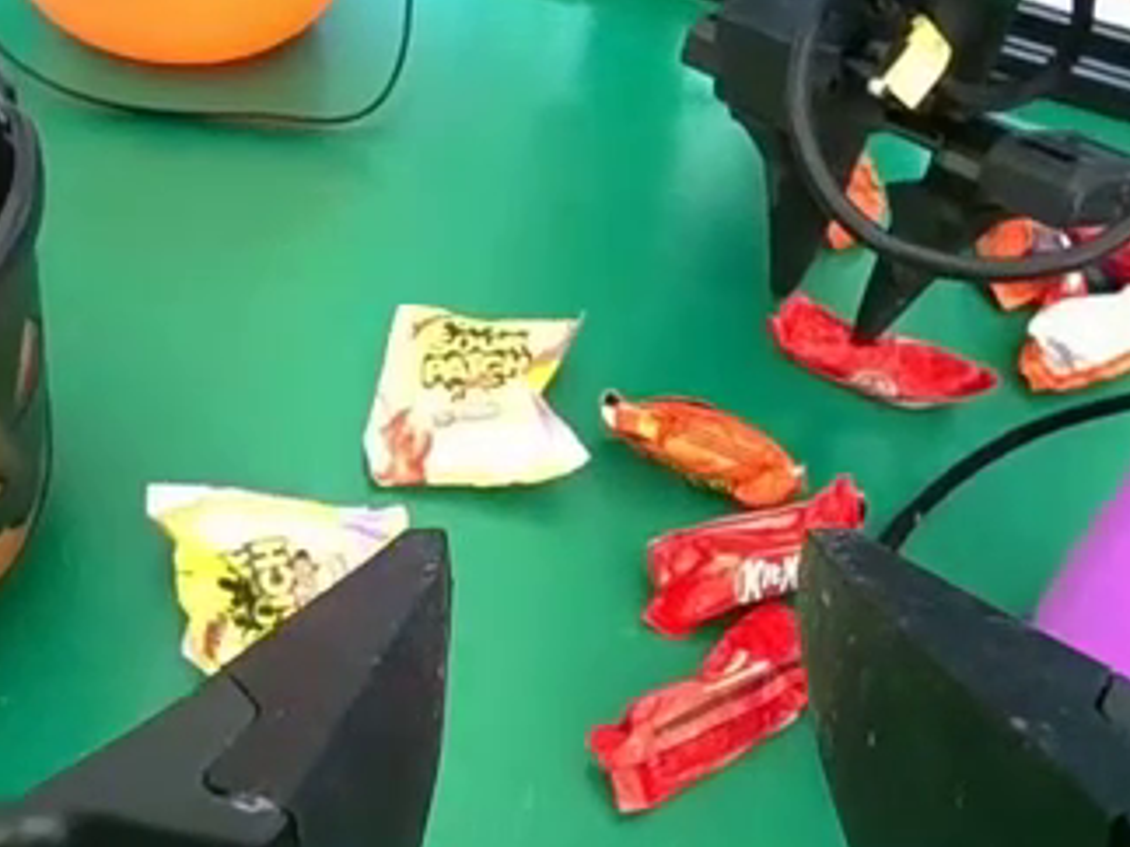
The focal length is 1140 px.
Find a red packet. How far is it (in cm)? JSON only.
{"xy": [886, 365], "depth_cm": 43.9}
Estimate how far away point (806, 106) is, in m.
0.344
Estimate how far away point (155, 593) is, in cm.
34.0
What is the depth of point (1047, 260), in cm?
33.3
